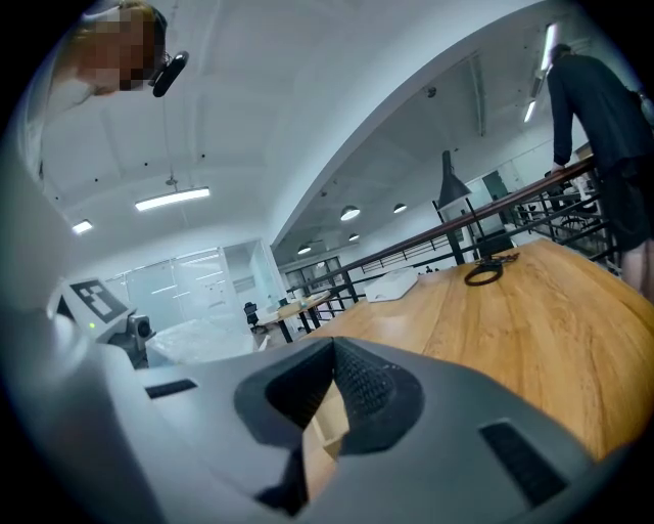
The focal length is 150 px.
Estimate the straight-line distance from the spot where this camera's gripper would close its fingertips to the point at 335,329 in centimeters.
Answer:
56.0

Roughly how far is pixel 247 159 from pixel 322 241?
12.155 ft

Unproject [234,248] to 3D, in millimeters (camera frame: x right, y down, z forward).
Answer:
(-2189, -276, 3166)

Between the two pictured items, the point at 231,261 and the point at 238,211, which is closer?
the point at 238,211

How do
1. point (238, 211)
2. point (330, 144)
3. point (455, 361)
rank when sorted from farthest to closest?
point (238, 211) → point (330, 144) → point (455, 361)

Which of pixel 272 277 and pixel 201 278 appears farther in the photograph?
pixel 272 277

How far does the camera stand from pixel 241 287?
3.784 metres

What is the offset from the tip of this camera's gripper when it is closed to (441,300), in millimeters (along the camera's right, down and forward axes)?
(375, 80, 332)

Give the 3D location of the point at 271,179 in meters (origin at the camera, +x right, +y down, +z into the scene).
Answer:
(-1.211, -1.641, 2.813)

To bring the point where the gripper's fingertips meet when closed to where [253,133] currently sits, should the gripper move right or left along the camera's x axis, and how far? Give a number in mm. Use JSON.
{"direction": "left", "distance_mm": 1343}

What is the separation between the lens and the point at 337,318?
745 mm

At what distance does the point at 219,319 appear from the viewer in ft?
8.239

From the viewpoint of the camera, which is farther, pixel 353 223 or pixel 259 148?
pixel 353 223

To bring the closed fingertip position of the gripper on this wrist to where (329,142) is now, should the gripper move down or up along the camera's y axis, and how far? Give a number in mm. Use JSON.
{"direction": "up", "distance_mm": 1375}

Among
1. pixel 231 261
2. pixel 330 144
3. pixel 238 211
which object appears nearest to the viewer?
pixel 330 144

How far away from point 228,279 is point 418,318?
3.399 meters

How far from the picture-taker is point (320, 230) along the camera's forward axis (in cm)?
563.7

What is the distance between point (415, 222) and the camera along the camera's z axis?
514.8 cm

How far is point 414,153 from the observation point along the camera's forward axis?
3.613m

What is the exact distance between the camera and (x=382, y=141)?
10.047 ft

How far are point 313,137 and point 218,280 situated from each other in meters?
3.048

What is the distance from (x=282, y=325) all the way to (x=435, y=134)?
5463mm

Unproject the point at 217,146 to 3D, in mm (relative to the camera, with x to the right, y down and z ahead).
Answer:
(-1985, -1980, 1961)

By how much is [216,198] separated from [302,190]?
7.393 feet

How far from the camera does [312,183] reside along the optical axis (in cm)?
187.5

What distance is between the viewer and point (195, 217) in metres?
2.643

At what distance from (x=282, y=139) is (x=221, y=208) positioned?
81.38 inches
